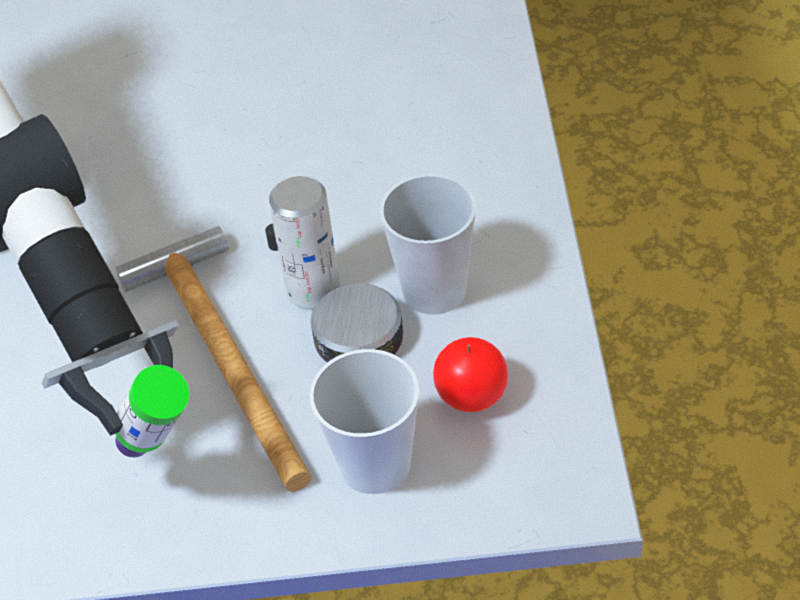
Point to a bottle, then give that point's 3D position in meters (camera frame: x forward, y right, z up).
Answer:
(150, 410), at (1.217, -0.196, -0.087)

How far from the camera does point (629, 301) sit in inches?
97.63

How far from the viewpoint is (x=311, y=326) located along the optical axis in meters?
1.438

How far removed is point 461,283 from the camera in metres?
1.458

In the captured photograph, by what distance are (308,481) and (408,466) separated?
8.9cm

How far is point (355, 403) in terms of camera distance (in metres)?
1.356

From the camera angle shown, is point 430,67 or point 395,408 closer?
point 395,408

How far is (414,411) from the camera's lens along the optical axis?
4.210ft

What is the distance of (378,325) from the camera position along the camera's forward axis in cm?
142.8

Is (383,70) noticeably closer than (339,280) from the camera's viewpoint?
No

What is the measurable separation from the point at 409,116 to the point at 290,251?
0.299 m

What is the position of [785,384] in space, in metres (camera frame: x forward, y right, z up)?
(2.351, 0.586, -0.128)

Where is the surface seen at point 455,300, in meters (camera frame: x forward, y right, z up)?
(1.471, 0.053, 0.000)

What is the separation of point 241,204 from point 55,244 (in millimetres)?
342

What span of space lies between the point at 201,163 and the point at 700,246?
115.1 centimetres

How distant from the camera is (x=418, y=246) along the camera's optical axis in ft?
4.555

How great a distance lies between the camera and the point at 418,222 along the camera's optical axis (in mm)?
1473

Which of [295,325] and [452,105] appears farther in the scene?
[452,105]
